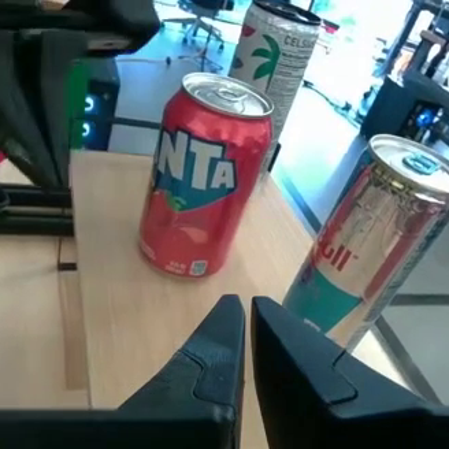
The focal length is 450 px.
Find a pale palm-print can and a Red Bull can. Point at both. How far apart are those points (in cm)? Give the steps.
Pale palm-print can: at (278, 55), depth ≈ 31.6 cm
Red Bull can: at (379, 234), depth ≈ 21.3 cm
Gap in the image plane ≈ 13.3 cm
Depth gap = 31.6 - 21.3 = 10.3 cm
Total distance = sqrt(gap in the image plane^2 + depth gap^2) = sqrt(13.3^2 + 10.3^2) = 16.8 cm
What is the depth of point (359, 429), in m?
0.049
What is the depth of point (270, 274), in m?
0.332
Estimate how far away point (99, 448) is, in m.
0.034
